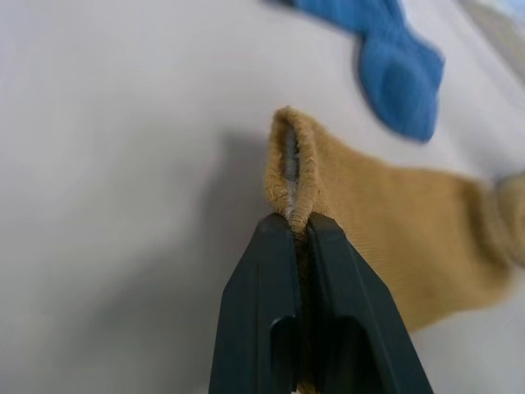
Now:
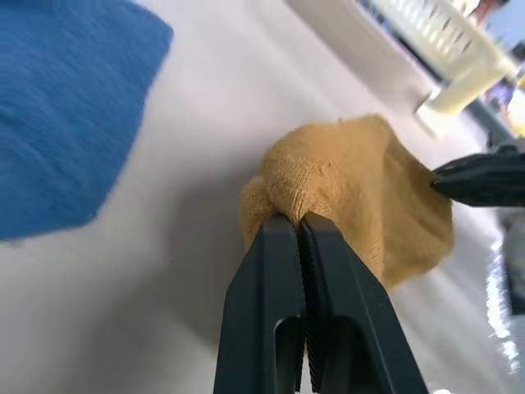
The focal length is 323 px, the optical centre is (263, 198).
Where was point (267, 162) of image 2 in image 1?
moved
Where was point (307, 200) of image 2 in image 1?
moved
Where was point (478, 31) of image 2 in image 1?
out of view
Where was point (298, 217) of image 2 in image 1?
moved
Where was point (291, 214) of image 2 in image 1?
moved
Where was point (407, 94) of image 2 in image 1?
out of view
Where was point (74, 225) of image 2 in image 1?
[418, 133]
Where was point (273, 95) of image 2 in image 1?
[494, 108]
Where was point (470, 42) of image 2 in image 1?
out of view
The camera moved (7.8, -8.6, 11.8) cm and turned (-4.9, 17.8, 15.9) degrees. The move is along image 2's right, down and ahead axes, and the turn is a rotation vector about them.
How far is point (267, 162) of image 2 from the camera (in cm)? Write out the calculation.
Same point in image 1: it moved, so can't triangulate
Estimated depth: about 11.4 cm
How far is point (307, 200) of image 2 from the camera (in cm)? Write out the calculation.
Same point in image 1: it moved, so can't triangulate
Estimated depth: about 9.9 cm
